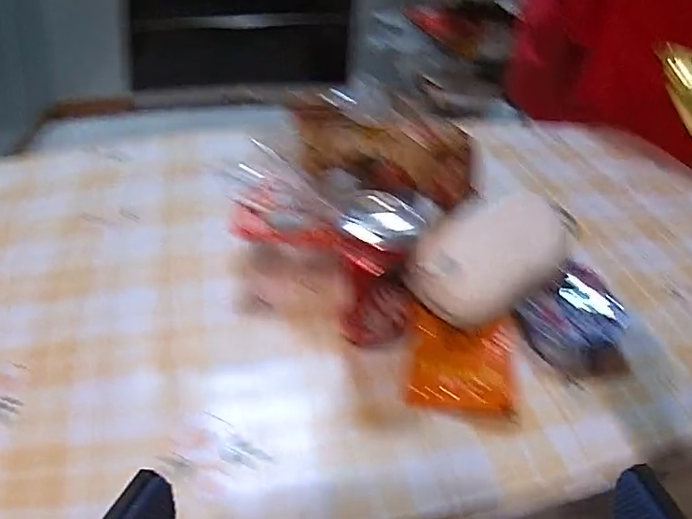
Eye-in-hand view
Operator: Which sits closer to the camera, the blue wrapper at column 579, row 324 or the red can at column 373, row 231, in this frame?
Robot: The closer one is the red can.
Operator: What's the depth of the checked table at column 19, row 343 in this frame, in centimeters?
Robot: Maybe 38.4 cm.
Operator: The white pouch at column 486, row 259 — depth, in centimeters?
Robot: Approximately 43.3 cm.
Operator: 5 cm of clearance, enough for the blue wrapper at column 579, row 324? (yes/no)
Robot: No.
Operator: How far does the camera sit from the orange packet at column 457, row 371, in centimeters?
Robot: 39.7 cm, roughly.
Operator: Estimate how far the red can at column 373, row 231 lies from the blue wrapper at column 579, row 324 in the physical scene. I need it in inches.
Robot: I get 7.1 in.
